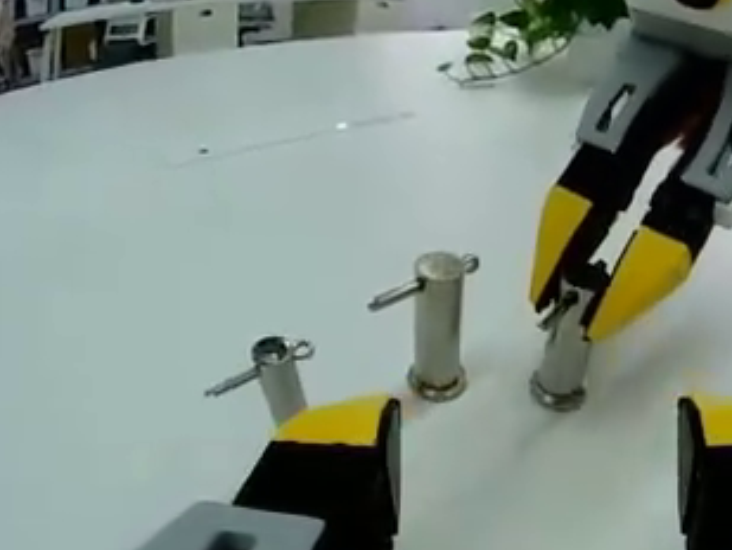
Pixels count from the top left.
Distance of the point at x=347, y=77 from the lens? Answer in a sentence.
The camera is separated from the point at x=347, y=77 by 73.3 centimeters.
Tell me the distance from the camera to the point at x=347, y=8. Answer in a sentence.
The camera sees the point at x=347, y=8 at a depth of 305.1 centimeters.
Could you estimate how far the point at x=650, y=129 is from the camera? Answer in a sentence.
The point at x=650, y=129 sits 17.2 centimeters from the camera.
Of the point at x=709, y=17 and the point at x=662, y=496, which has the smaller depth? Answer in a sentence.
Between the point at x=709, y=17 and the point at x=662, y=496, the one that comes first in depth is the point at x=709, y=17.
